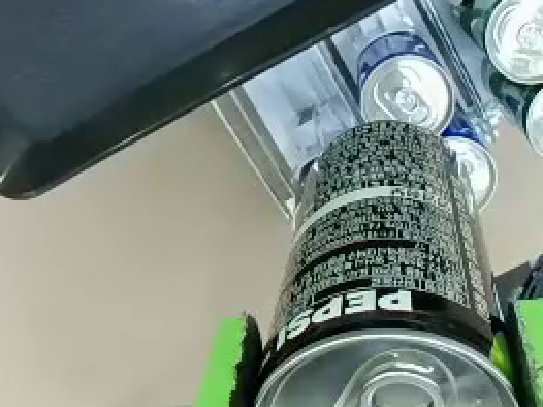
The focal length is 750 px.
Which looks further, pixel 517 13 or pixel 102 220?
pixel 102 220

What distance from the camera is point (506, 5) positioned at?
1.228ft

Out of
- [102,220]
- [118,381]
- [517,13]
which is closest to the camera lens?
[517,13]

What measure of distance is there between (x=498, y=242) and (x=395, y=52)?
9.42 inches

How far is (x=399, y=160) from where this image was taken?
0.187 meters

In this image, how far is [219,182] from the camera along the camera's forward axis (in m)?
0.579

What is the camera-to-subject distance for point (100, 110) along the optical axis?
386 mm

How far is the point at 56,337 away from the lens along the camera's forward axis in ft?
2.135

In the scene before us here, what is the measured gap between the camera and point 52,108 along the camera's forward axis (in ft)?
1.271

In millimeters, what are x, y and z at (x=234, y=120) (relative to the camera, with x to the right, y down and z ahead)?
(-28, -62, 559)

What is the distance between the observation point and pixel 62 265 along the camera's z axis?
2.036ft

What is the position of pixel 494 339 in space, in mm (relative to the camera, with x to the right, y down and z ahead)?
(40, 25, 129)

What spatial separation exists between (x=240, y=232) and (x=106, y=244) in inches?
4.47

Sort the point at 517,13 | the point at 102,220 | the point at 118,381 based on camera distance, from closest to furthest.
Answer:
the point at 517,13, the point at 102,220, the point at 118,381

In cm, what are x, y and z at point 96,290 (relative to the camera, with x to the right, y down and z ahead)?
(-15.0, 7.5, 62.7)

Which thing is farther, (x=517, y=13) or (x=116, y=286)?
(x=116, y=286)

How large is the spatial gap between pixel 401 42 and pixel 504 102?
0.262 feet

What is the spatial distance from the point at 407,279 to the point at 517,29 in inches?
11.16

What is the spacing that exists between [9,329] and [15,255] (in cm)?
8.0

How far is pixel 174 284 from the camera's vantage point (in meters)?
0.618

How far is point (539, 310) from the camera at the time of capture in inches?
5.38

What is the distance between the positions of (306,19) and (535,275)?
49.2 centimetres
